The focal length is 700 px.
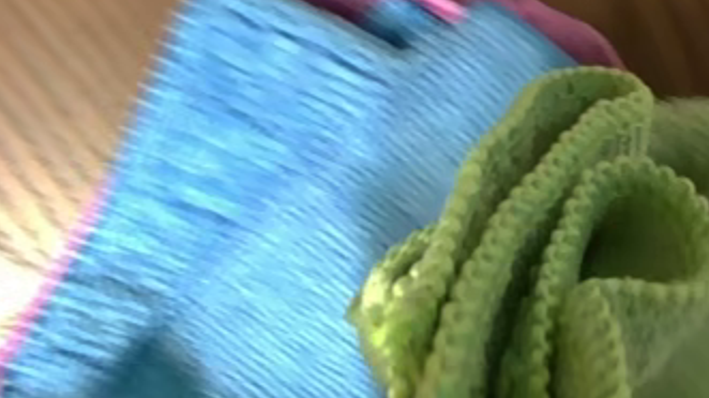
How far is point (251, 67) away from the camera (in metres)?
0.141

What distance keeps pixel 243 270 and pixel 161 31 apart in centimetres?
9.1

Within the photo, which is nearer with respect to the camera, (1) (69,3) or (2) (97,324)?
(2) (97,324)

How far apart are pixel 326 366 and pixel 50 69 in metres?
0.121

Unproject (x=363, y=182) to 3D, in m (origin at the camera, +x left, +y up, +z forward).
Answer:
(-0.002, 0.003, 0.138)

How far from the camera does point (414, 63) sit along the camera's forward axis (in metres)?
0.132

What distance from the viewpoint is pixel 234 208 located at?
0.149 meters

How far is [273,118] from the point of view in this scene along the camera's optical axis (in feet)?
0.466

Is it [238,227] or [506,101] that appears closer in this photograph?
[506,101]

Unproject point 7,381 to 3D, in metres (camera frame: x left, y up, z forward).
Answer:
(0.072, -0.038, 0.168)

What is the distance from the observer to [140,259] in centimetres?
15.8

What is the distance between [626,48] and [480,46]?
0.354 feet

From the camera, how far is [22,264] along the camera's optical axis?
0.690 ft

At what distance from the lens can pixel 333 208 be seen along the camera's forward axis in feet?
0.462

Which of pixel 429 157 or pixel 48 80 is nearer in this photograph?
pixel 429 157

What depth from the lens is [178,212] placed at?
0.501 ft

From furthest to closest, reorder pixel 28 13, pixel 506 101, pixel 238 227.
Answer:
1. pixel 28 13
2. pixel 238 227
3. pixel 506 101

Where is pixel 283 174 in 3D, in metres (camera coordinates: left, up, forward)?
(0.013, 0.005, 0.144)

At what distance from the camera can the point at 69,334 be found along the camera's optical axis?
164mm

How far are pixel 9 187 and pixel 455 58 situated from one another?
0.138 m

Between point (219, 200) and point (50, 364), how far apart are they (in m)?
0.053

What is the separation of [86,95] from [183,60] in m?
0.076

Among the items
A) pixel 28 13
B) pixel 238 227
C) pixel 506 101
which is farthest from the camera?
pixel 28 13
